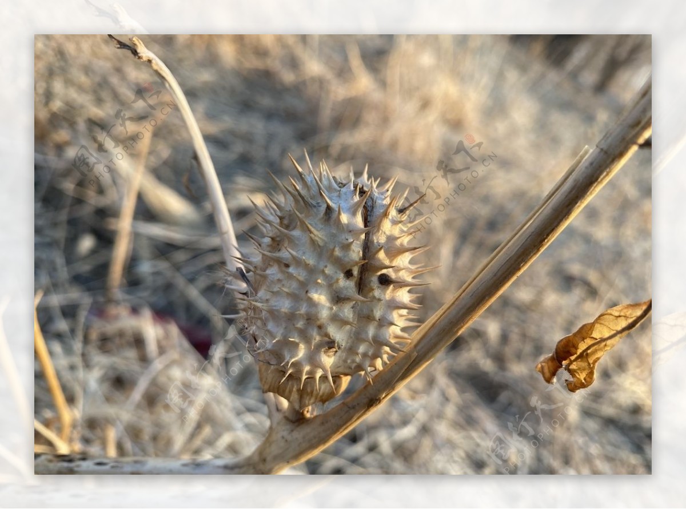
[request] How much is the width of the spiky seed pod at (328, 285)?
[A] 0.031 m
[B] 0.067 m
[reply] A
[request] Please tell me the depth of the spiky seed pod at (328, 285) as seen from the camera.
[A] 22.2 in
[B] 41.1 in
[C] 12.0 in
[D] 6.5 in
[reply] D
